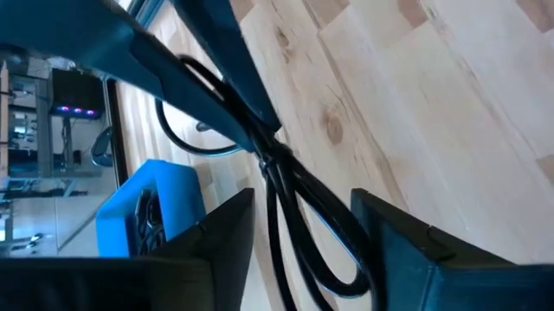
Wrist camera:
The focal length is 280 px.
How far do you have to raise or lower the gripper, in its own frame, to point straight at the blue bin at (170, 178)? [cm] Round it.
Shift 10 centimeters down.
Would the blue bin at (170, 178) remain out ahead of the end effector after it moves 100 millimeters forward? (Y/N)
Y
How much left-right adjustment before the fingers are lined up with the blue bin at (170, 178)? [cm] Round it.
It comes to 16 centimeters left.
